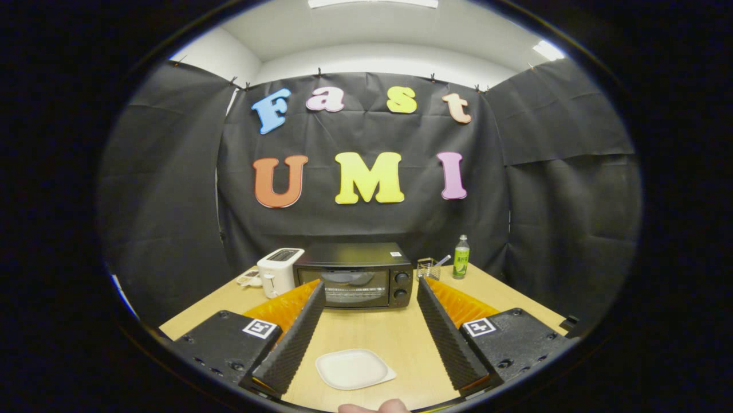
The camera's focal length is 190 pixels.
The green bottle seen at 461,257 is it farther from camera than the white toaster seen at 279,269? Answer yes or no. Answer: yes
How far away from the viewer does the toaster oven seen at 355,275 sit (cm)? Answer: 46.3 cm
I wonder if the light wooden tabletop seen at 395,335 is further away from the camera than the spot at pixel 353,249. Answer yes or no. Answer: no
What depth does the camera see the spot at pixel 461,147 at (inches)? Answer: 37.8 in
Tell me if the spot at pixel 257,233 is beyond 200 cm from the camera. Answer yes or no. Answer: no
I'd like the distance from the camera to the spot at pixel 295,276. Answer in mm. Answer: 457 mm
